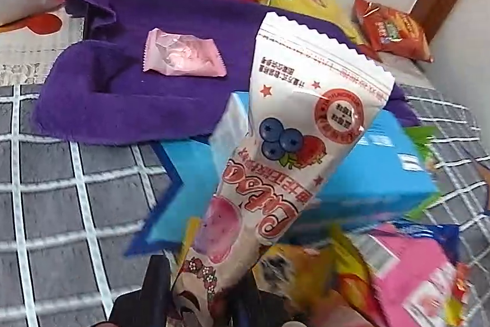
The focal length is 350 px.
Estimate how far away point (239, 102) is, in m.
0.21
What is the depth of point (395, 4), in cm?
56.6
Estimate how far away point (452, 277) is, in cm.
16.1
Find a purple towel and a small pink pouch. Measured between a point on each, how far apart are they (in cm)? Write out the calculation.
Purple towel: at (96, 96), depth ≈ 20.9 cm
Small pink pouch: at (170, 55), depth ≈ 28.8 cm
Offset in the image plane ≈ 6.8 cm
Depth offset = 28.8 - 20.9 = 7.9 cm
Total distance = √(offset in the image plane² + depth offset²) = √(6.8² + 7.9²) = 10.4 cm
